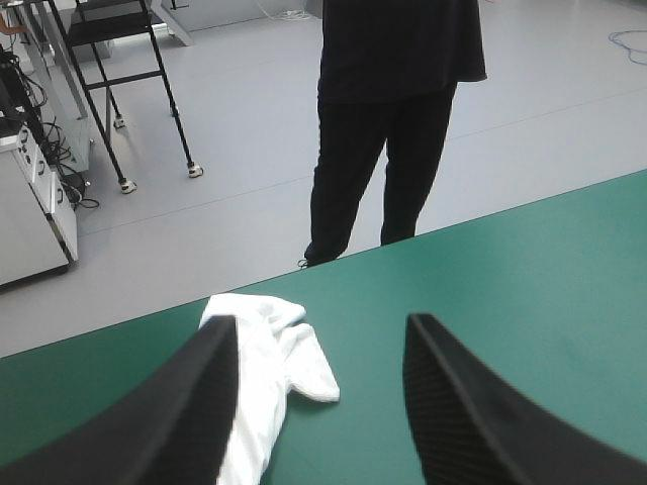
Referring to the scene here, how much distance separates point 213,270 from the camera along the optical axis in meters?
1.95

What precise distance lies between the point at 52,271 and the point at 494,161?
1.97m

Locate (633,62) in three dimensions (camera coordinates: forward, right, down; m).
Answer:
(3.062, 1.902, -0.945)

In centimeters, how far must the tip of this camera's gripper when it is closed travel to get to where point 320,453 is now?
45.1

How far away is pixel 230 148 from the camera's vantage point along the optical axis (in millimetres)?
2816

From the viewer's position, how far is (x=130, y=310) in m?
1.81

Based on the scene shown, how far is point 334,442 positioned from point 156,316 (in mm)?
323

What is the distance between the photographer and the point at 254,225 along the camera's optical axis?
2.16 m

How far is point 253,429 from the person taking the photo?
518mm

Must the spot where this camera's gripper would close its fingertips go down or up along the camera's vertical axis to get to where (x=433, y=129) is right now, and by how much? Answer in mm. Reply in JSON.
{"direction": "up", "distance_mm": 270}

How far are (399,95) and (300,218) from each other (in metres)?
1.08

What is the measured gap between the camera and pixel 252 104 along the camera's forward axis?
331.7cm

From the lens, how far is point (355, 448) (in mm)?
519

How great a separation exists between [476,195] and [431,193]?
7.32 inches

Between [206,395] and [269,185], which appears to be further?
[269,185]

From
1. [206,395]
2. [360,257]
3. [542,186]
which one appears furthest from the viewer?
[542,186]

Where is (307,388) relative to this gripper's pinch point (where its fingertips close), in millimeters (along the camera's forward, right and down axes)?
(452, -15, 164)

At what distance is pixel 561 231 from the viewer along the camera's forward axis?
2.496ft

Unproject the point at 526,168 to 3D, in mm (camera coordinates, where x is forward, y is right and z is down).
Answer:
(2231, 917, -220)

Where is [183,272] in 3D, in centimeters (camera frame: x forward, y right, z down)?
(195.5, -53.1, 21.4)

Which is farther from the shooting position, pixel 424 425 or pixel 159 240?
pixel 159 240

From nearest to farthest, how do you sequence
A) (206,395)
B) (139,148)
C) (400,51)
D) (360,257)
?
1. (206,395)
2. (360,257)
3. (400,51)
4. (139,148)

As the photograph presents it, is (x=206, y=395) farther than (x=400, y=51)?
No

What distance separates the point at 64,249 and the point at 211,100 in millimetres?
1765

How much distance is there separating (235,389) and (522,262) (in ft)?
2.22

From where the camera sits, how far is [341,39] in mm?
1102

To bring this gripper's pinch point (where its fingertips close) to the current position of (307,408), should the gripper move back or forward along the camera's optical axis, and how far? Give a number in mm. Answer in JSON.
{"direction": "forward", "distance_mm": 442}
